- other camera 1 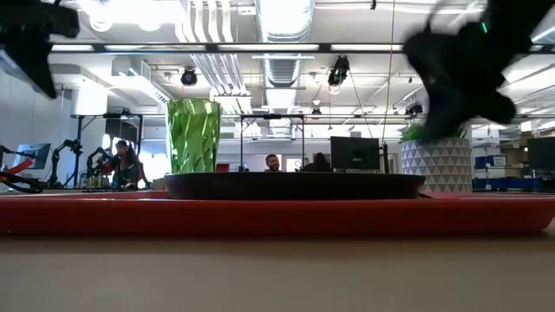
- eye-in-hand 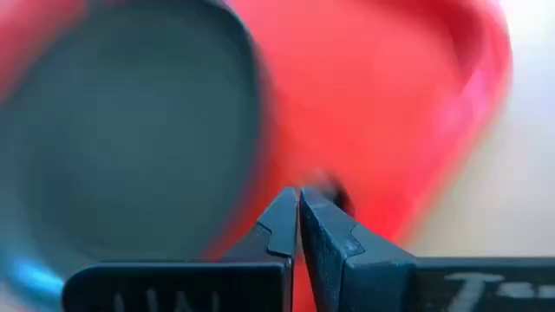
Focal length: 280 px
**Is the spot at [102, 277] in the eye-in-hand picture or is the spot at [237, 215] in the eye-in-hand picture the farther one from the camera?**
The spot at [237, 215] in the eye-in-hand picture

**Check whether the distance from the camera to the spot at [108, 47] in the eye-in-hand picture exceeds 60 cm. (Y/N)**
N

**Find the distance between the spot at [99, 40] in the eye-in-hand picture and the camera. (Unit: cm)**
About 25.3 cm

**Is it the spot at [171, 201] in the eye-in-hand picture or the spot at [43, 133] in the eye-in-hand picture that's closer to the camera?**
The spot at [171, 201] in the eye-in-hand picture

